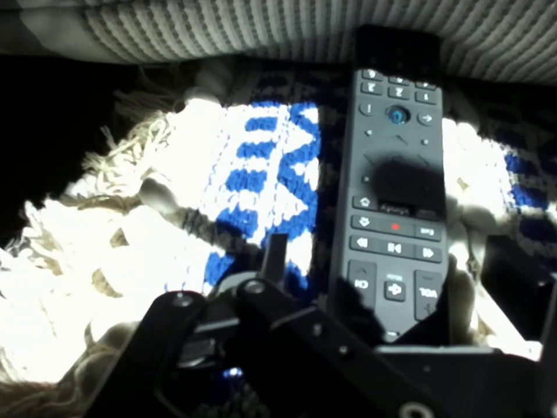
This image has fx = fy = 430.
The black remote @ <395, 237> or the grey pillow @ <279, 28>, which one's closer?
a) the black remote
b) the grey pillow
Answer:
a
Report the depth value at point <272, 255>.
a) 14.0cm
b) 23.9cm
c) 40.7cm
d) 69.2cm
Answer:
a
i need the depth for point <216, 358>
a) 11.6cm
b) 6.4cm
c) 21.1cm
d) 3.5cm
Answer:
a
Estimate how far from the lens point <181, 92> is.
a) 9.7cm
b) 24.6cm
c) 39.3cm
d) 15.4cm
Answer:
b
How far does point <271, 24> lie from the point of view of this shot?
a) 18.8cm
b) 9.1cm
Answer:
a
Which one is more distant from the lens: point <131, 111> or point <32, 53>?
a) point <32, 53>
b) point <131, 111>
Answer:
b
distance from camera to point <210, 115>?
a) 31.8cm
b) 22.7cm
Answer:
b
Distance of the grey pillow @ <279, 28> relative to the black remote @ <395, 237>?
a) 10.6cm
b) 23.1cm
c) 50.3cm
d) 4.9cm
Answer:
a
